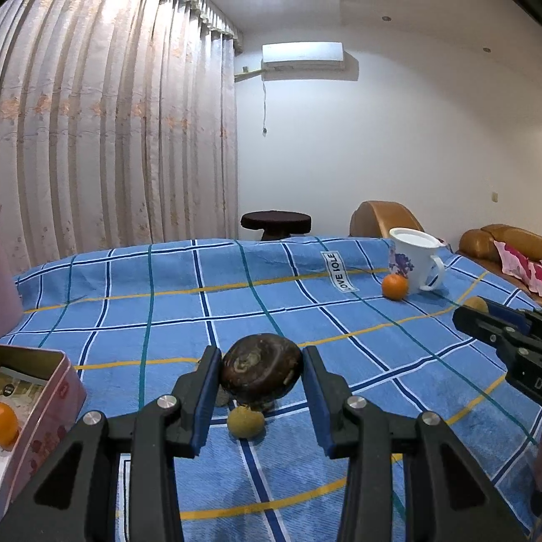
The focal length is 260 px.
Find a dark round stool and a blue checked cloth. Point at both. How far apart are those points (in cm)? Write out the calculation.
Dark round stool: pixel (275, 223), depth ≈ 208.5 cm
Blue checked cloth: pixel (402, 375), depth ≈ 21.9 cm
Difference in the image plane ≈ 61.9 cm
Depth difference = 208.5 - 21.9 = 186.6 cm
Total distance = sqrt(difference in the image plane^2 + depth difference^2) = sqrt(61.9^2 + 186.6^2) = 196.6 cm
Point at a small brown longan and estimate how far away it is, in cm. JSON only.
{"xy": [246, 422], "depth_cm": 16.4}
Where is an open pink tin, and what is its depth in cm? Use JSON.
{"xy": [60, 392], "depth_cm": 15.1}
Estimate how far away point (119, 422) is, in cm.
6.9
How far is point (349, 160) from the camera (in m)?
2.198
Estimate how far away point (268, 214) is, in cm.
231.8
